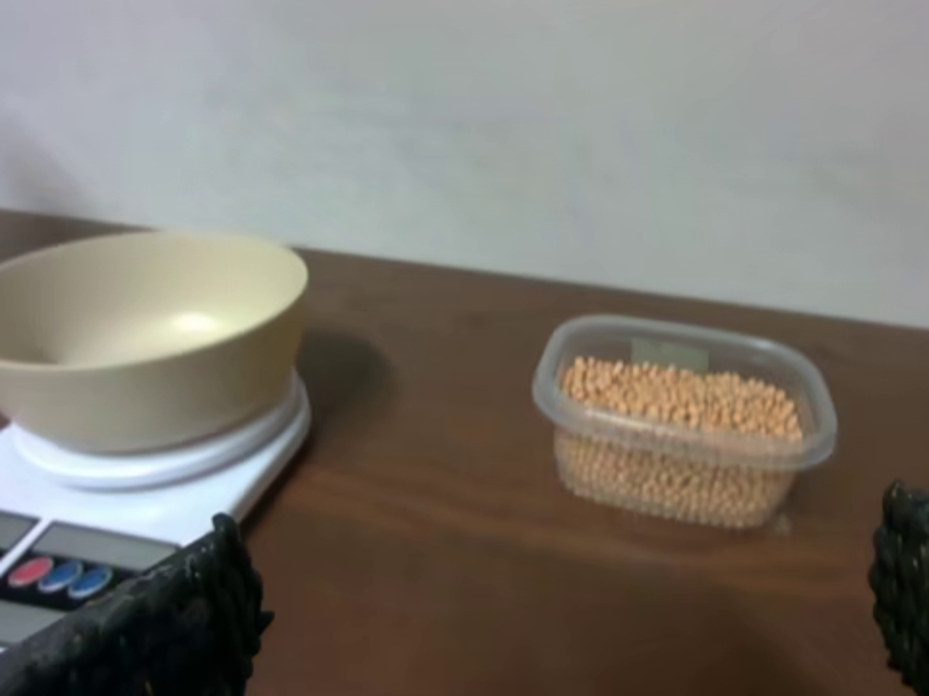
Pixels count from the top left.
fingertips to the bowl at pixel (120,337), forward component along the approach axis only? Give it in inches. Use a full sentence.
Counting only the direction the gripper points, the bowl at pixel (120,337) is ahead of the jaw tips by 10.8 in.
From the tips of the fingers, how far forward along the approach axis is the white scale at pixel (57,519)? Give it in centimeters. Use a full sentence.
The gripper's remaining advance to be level with the white scale at pixel (57,519) is 15.7 cm.
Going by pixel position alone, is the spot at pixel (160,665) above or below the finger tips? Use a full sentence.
In the photo, the spot at pixel (160,665) is below the finger tips.
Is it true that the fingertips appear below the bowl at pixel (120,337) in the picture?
Yes.
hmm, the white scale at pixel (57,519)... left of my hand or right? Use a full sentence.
The lateral correction needed for the white scale at pixel (57,519) is to the left.
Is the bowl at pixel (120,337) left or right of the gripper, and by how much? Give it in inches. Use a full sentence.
The lateral move that lines the hand up with the bowl at pixel (120,337) is 10.3 in to the left.
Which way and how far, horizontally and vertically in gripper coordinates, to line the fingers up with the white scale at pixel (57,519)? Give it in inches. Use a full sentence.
To center the white scale at pixel (57,519) on the tool axis, the gripper moves 9.1 in to the left and 4.9 in down.
